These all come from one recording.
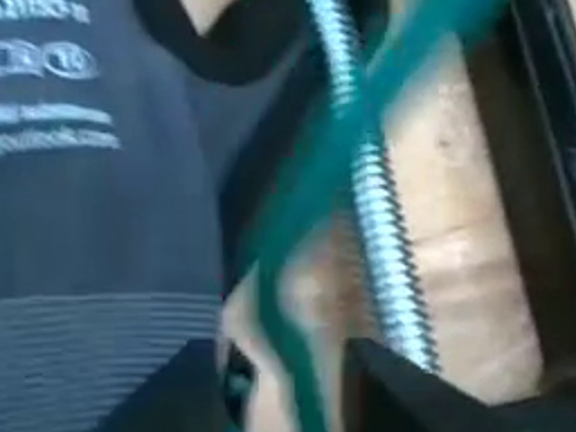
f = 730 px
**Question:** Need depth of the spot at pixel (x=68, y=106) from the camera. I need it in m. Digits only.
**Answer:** 0.116

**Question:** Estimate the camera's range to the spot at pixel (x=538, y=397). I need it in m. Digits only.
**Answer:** 0.156

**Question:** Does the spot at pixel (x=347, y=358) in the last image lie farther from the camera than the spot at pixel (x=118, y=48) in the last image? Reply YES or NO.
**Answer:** NO

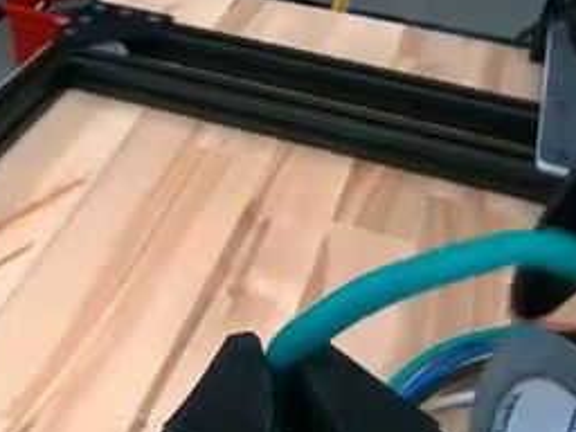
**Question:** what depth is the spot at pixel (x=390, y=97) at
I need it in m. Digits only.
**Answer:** 0.457

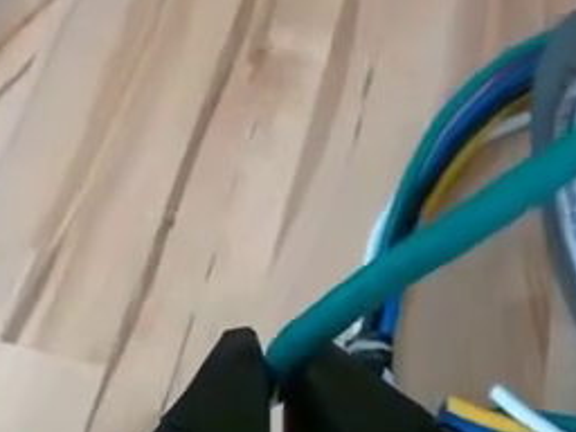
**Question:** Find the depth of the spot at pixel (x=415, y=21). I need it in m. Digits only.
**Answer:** 0.295

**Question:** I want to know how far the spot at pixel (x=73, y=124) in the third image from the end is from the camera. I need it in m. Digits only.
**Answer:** 0.115

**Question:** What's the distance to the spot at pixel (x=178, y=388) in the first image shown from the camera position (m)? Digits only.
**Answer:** 0.082

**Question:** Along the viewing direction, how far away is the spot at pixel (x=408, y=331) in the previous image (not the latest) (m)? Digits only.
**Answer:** 0.330

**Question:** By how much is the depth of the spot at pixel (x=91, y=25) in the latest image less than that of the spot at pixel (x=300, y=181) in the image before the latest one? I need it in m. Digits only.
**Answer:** 0.083

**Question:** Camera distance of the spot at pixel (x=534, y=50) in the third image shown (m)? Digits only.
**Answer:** 0.259

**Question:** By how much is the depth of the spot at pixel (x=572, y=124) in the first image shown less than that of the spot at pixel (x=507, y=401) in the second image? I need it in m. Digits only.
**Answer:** 0.061

